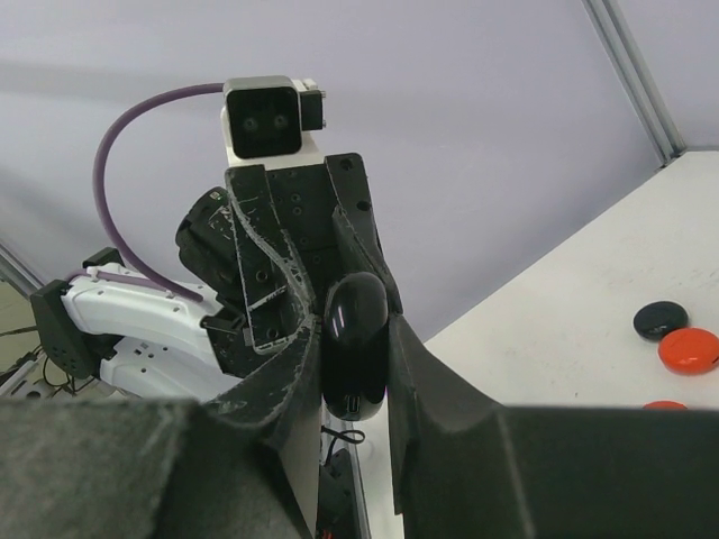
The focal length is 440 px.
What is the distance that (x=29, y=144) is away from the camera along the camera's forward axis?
67.8 cm

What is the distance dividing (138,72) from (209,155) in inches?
6.16

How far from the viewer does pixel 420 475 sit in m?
0.070

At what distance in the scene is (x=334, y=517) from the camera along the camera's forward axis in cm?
51.4

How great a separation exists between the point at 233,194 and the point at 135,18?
0.603 m

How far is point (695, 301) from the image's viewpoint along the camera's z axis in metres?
0.459

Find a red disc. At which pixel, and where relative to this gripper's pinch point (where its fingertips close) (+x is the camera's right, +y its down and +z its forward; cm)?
(689,352), offset (30.3, 5.5, 24.8)

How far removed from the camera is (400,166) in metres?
0.750

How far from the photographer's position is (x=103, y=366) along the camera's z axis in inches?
18.41

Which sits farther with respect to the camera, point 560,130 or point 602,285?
point 560,130

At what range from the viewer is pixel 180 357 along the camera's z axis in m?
0.494

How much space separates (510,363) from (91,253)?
689 mm

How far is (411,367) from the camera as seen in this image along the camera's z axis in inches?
3.82

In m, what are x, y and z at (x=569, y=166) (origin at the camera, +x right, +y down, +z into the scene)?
(0.374, -0.191, 0.783)

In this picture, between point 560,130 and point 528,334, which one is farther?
point 560,130

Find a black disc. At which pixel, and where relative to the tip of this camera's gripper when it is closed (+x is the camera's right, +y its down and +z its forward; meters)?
(660, 320), offset (0.309, 0.032, 0.296)

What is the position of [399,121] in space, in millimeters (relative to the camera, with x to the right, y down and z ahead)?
(64, -252, 729)

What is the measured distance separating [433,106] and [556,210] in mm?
301

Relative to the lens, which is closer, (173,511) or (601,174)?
(173,511)
